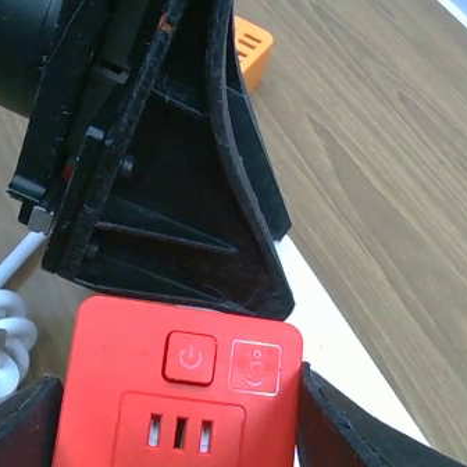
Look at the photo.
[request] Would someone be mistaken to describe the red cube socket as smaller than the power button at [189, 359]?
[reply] yes
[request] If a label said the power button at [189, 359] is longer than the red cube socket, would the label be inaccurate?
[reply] yes
